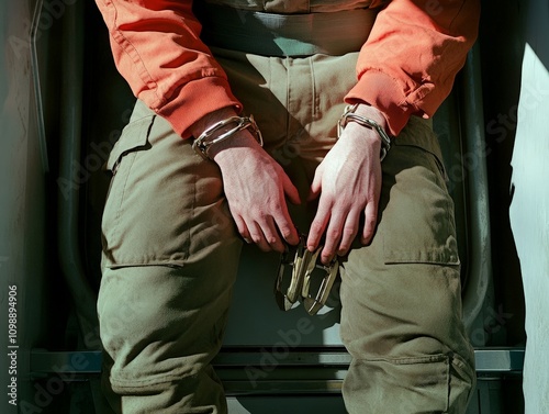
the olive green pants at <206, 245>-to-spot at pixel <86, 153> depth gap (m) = 0.32
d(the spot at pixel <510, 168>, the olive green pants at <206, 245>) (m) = 0.55
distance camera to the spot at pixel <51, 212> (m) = 1.92
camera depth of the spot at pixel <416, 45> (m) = 1.70
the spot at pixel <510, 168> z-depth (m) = 1.93
